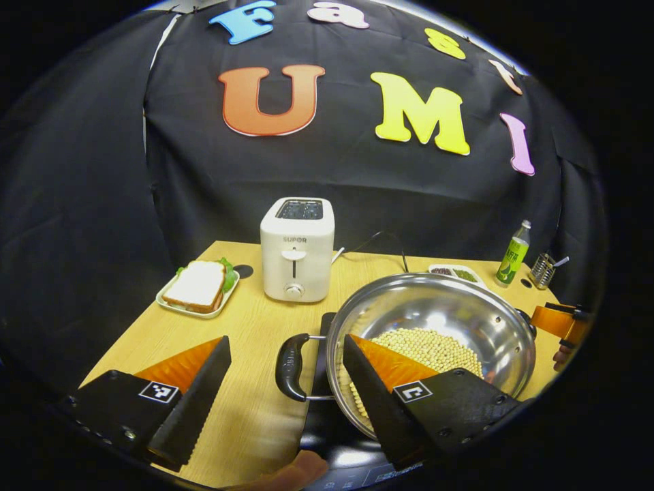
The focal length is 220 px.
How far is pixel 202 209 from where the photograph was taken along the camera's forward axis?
22.75 inches

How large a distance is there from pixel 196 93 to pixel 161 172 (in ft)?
1.019

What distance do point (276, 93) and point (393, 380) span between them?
69.4cm

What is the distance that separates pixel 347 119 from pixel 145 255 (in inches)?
29.74

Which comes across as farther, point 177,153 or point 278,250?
point 177,153

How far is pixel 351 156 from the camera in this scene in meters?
0.566

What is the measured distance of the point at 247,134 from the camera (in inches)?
19.72

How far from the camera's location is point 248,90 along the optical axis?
43.9 cm

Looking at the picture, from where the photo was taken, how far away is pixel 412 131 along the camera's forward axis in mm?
543

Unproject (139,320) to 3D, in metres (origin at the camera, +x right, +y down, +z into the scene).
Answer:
(-0.306, 0.145, 0.243)

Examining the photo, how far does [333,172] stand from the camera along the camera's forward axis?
1.906ft

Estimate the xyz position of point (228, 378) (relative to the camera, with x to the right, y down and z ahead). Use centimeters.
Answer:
(-11.4, 18.9, 20.3)

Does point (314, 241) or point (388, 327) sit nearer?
point (388, 327)

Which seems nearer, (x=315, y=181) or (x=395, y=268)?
(x=395, y=268)

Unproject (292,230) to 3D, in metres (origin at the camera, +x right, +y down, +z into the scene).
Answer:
(-0.048, -0.024, 0.305)

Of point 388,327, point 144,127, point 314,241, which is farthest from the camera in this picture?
point 144,127

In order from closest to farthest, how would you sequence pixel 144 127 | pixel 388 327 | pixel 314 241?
pixel 388 327, pixel 314 241, pixel 144 127

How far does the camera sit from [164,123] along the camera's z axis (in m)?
0.427

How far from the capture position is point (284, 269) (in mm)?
329

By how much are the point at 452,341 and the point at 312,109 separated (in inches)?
26.14

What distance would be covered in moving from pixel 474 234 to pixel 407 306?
1.998 ft

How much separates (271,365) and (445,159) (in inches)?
29.42

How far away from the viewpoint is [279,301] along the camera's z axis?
1.201ft
